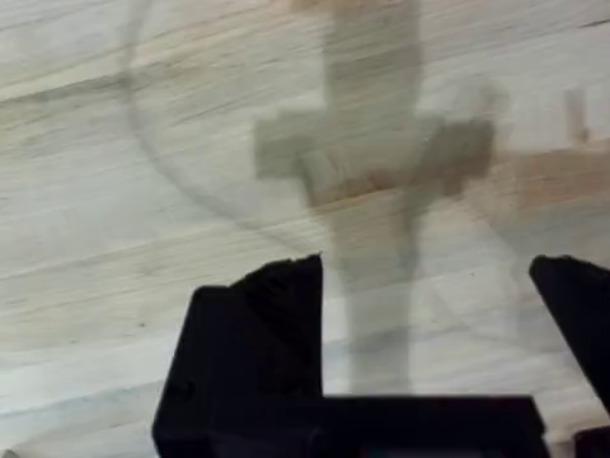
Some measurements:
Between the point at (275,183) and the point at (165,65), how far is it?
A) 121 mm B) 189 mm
A
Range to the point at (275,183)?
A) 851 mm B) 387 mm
B
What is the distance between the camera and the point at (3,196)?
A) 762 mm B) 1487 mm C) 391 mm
C
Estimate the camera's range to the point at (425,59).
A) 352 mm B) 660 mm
A
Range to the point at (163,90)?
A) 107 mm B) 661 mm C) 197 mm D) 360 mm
D
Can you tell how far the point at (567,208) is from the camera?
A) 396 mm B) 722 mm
A
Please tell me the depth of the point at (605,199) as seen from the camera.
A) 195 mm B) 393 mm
B
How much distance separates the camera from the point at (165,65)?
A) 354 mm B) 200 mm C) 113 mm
A
